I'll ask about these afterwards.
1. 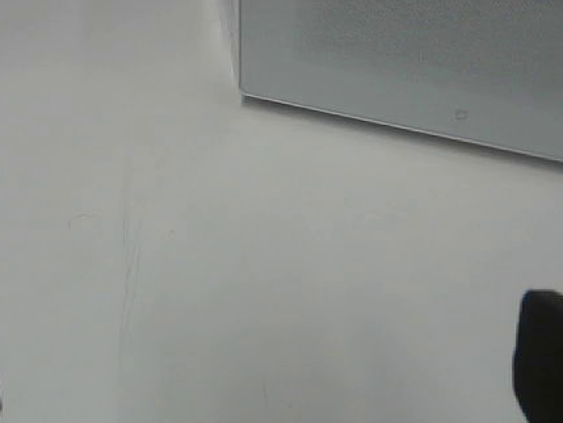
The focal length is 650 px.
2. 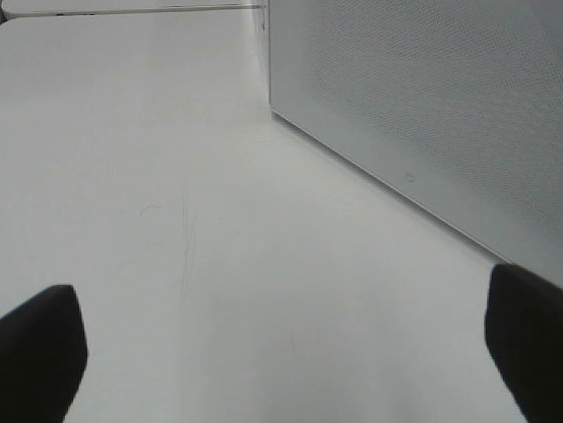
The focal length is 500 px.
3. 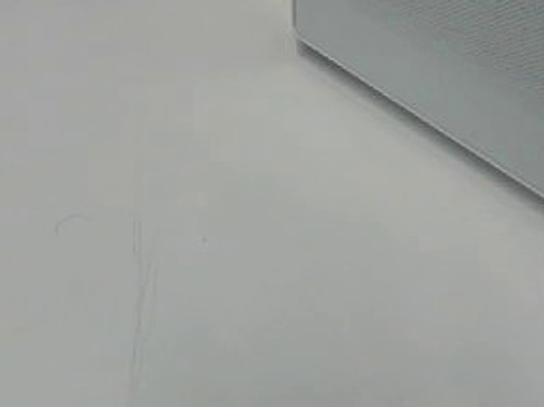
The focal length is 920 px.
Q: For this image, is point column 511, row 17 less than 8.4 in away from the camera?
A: No
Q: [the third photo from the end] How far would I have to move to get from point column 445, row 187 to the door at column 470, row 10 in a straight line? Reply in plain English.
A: Straight-line distance, point column 445, row 187 to the door at column 470, row 10: 5.7 in.
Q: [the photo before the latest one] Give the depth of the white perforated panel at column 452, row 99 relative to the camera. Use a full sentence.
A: The camera's distance to the white perforated panel at column 452, row 99 comes out to 14.3 in.
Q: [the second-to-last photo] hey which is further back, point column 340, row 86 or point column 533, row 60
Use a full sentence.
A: In terms of distance to the camera, between point column 340, row 86 and point column 533, row 60 the larger belongs to point column 340, row 86.
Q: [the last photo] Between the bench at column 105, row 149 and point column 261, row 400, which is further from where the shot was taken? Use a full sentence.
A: Looking at point column 261, row 400 and the bench at column 105, row 149, the one further back is the bench at column 105, row 149.
